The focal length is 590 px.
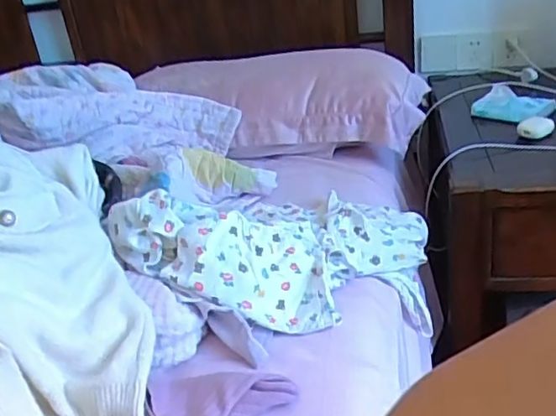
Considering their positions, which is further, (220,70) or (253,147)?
(220,70)

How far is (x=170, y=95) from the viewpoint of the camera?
1.139 meters

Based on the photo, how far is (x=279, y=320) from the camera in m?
0.649

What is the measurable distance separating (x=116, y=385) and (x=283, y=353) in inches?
7.19

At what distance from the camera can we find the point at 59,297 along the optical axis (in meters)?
0.568

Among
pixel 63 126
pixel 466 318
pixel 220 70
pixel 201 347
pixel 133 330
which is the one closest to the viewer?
pixel 133 330

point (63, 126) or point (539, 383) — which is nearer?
point (539, 383)

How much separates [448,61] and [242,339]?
3.095ft

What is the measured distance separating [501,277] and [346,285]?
34.7 centimetres

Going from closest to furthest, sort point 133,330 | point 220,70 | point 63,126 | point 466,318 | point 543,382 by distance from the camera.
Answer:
point 543,382 < point 133,330 < point 466,318 < point 63,126 < point 220,70

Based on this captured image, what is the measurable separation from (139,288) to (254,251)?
13.3cm

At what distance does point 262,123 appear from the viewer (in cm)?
112.0

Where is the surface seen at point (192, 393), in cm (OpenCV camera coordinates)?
(-8.1, 17.6, 55.5)

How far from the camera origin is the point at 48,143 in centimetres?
107.5

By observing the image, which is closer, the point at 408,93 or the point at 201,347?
the point at 201,347

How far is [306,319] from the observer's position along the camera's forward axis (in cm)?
64.8

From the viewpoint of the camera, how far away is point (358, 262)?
0.730 meters

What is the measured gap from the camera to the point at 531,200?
33.10 inches

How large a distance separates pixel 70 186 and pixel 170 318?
200 millimetres

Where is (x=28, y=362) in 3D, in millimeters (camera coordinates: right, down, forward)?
(-214, 133, 503)

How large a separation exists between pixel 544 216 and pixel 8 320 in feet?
2.350

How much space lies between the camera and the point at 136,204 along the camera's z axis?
0.694 metres

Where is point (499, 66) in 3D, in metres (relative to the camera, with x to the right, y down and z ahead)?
(0.513, -0.328, 1.358)
